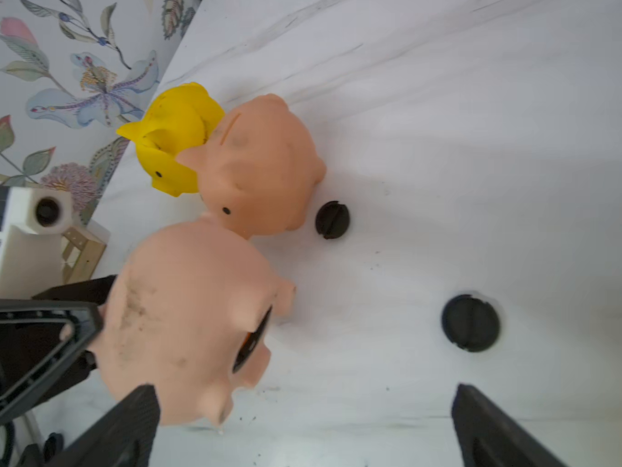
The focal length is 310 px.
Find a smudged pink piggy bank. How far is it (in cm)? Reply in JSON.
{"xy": [198, 295], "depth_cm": 16.2}
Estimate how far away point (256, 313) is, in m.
0.164
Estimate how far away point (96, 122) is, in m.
0.566
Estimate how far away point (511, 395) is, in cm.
19.4
